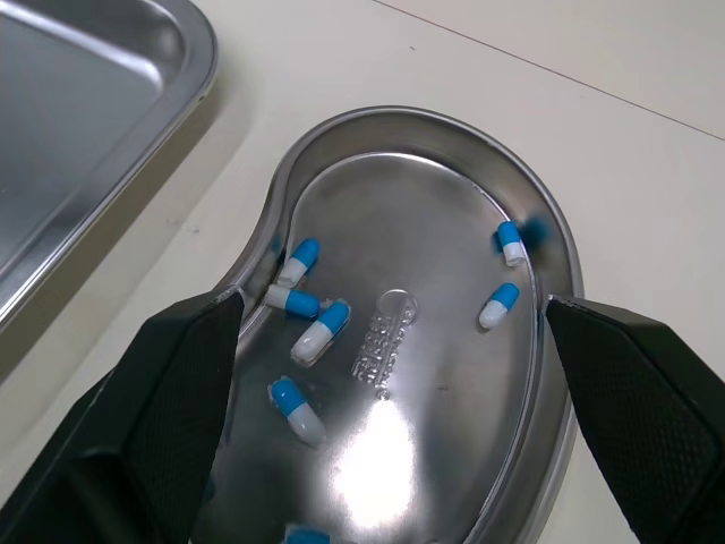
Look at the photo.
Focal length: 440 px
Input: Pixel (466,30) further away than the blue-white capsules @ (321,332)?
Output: Yes.
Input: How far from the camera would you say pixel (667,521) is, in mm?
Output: 63 millimeters.
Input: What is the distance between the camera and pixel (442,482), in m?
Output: 0.132 meters.
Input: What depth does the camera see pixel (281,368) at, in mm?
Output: 140 millimeters.
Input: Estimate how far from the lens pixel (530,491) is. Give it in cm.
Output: 11.9 centimeters.
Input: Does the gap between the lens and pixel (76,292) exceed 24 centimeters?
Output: No.
